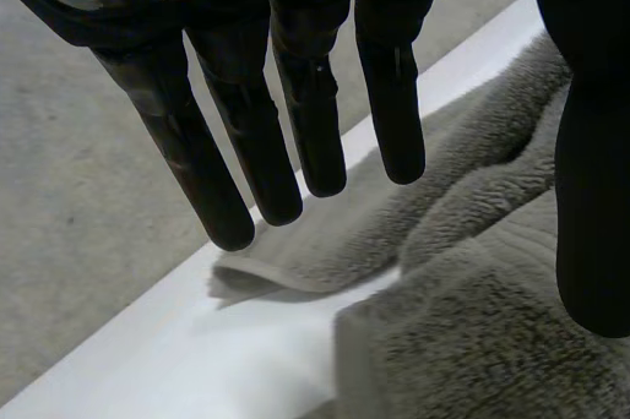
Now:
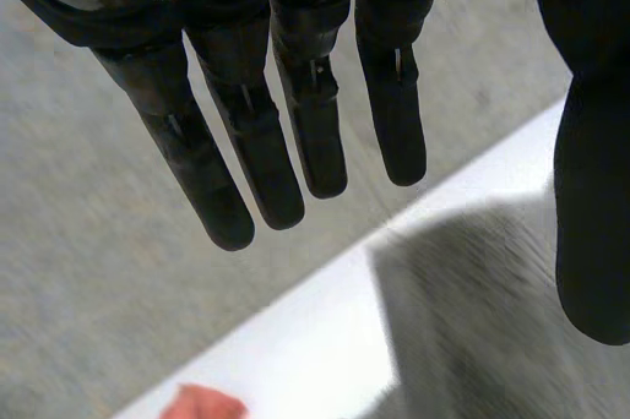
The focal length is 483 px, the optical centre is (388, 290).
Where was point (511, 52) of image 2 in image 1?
out of view
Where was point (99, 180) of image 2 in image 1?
out of view
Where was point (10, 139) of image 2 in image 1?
out of view
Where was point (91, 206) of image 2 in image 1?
out of view
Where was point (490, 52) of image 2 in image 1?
out of view
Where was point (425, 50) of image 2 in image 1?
out of view
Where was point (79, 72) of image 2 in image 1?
out of view
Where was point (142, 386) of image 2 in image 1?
out of view
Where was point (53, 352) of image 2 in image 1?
out of view
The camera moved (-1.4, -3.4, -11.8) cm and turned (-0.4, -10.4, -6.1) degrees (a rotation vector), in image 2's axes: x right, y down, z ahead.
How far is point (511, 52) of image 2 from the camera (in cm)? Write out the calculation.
Same point in image 1: out of view, so can't triangulate
Estimated depth ≈ 73.4 cm
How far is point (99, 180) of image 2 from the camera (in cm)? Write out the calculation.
Same point in image 1: out of view, so can't triangulate
Estimated depth ≈ 56.6 cm
